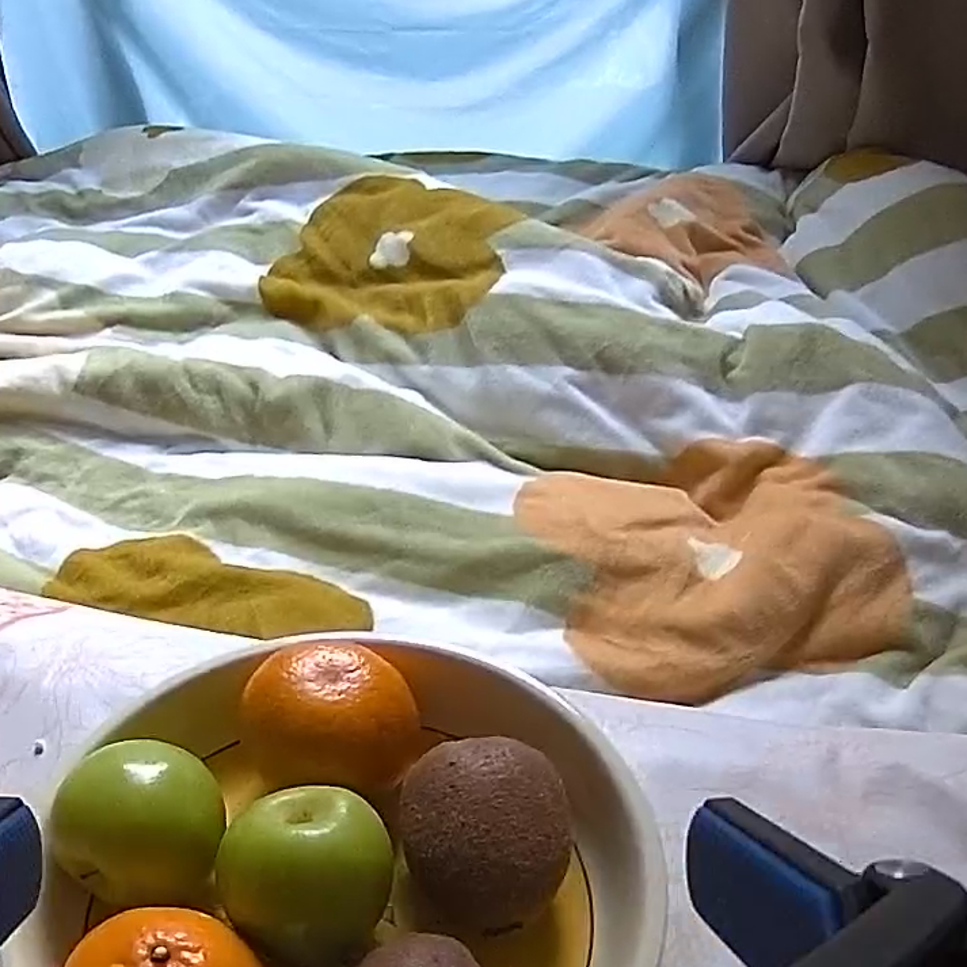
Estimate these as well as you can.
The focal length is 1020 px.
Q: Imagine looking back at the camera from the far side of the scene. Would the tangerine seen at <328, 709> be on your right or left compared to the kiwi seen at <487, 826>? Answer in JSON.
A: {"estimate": "right"}
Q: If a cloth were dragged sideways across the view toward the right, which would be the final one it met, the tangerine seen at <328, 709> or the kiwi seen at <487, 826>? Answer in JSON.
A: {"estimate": "the kiwi"}
